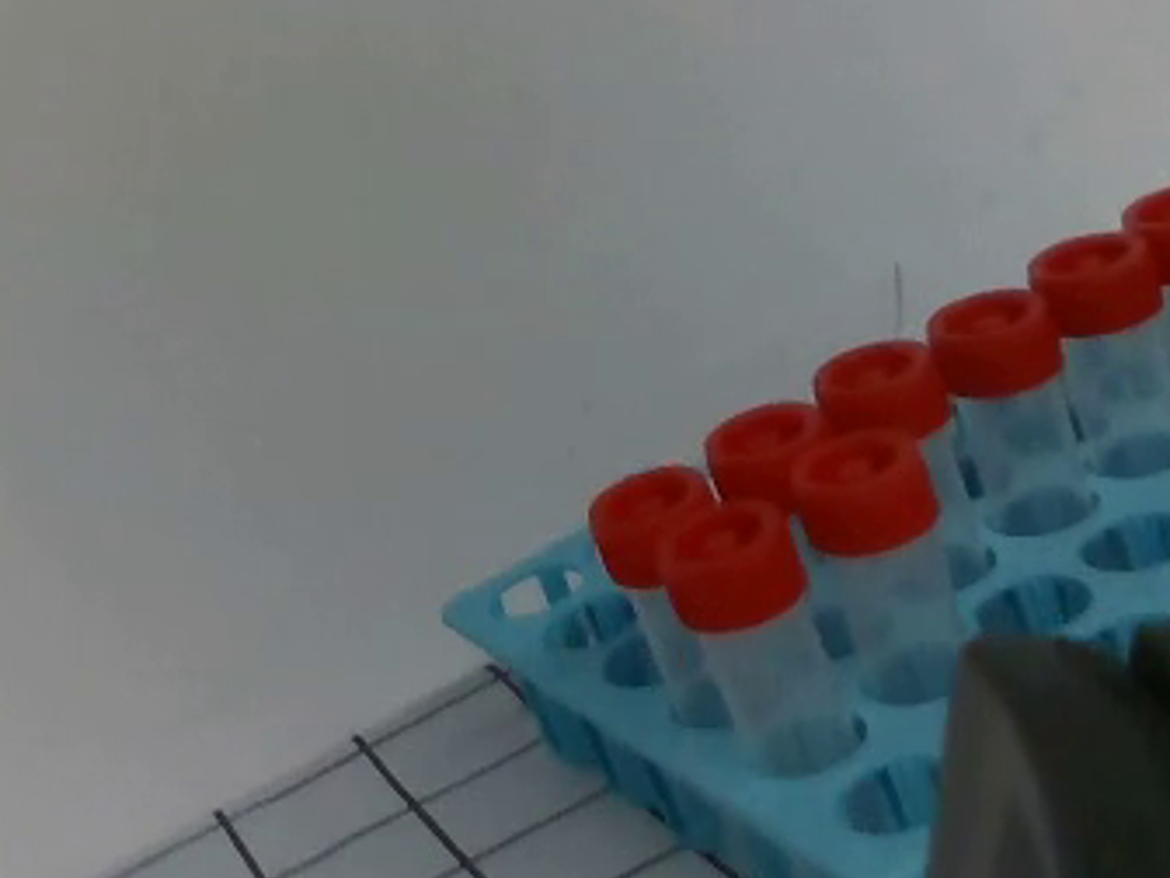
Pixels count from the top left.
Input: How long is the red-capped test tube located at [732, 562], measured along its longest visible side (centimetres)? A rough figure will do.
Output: close to 7cm
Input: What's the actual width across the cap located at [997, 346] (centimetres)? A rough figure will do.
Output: 3cm, roughly.
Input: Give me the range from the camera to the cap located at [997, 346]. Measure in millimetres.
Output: Estimated at 497mm.
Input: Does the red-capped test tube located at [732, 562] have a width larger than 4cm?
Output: nope
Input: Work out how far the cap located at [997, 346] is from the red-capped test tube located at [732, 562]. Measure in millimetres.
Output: Estimated: 95mm.
